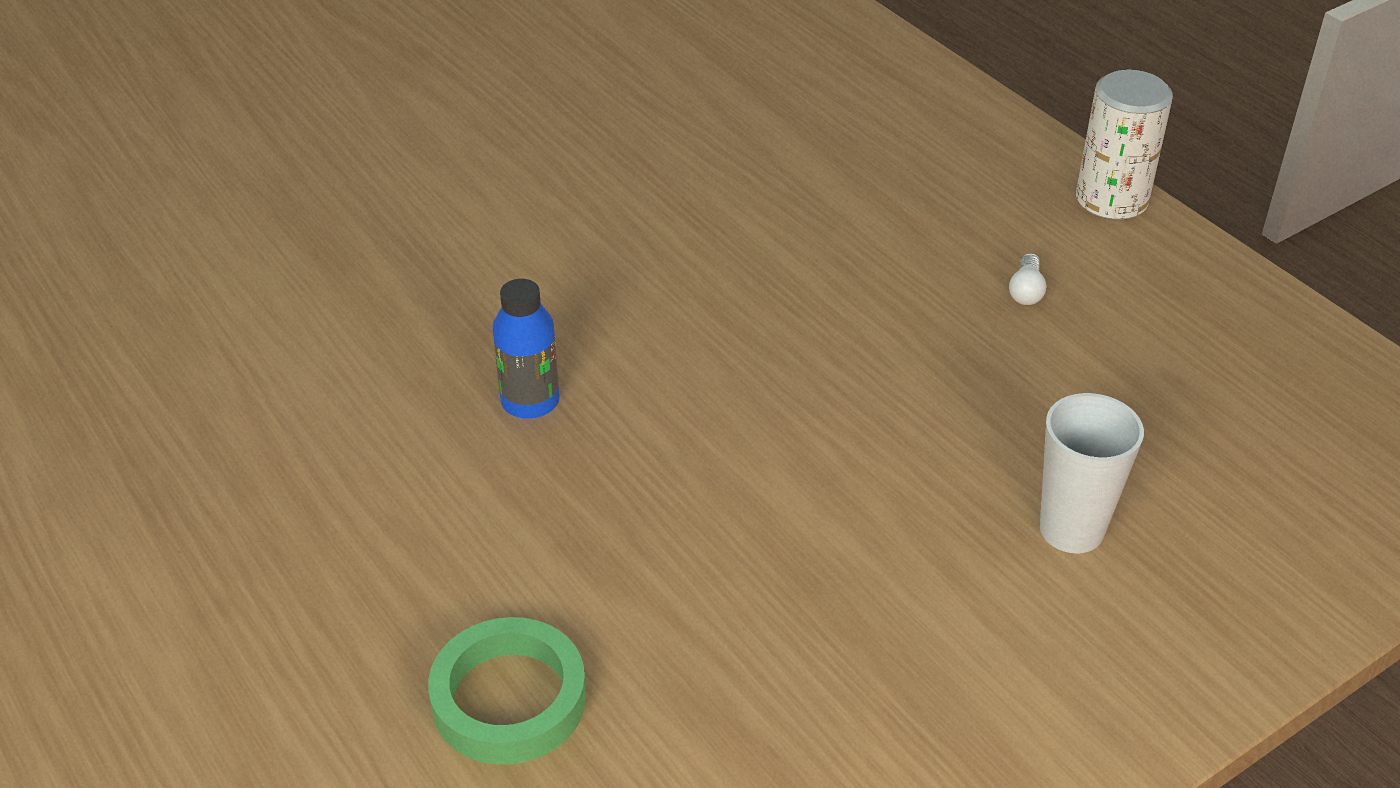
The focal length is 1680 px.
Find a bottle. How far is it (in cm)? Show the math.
Pixel: (525, 352)
Edges: (495, 351), (555, 346)
Span in pixels = √((555 - 495)² + (351 - 346)²) = 60 px
Actual span ≈ 4.6 cm
Distance from the camera = focal length × actual span / span in pixels = 1680 × 4.6 / 60 = 128.8 cm
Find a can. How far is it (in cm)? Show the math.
Pixel: (1123, 144)
Edges: (1108, 219), (1138, 70)
Span in pixels = √((1138 - 1108)² + (219 - 70)²) = 152 px
Actual span ≈ 13.4 cm
Distance from the camera = focal length × actual span / span in pixels = 1680 × 13.4 / 152 = 148.1 cm
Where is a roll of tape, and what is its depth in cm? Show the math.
Pixel: (512, 736)
Edges: (430, 698), (584, 683)
Span in pixels = √((584 - 430)² + (698 - 683)²) = 155 px
Actual span ≈ 10.2 cm
Distance from the camera = focal length × actual span / span in pixels = 1680 × 10.2 / 155 = 110.6 cm
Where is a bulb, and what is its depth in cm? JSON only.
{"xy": [1028, 281], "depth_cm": 141.6}
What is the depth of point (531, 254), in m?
1.489
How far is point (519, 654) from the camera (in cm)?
116.4
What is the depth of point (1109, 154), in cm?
147.7
